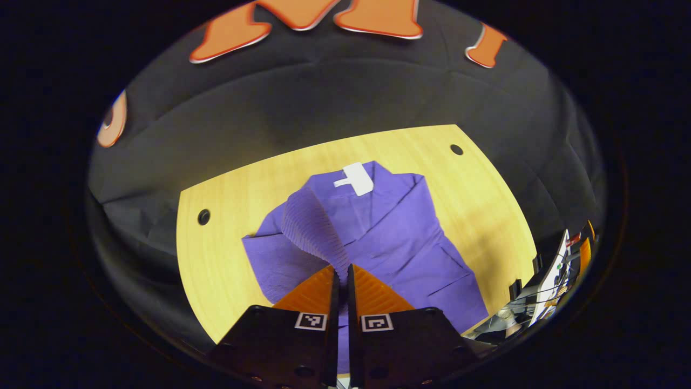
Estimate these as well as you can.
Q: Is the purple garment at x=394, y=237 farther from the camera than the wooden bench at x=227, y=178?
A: no
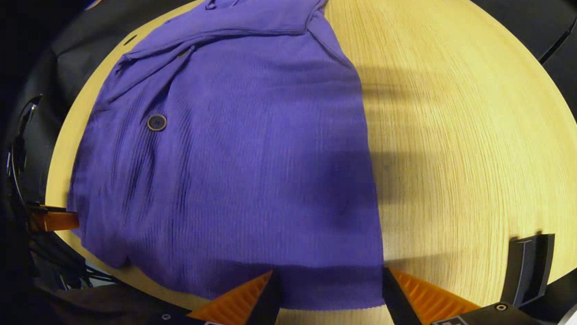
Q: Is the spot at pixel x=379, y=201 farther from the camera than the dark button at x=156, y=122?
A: no
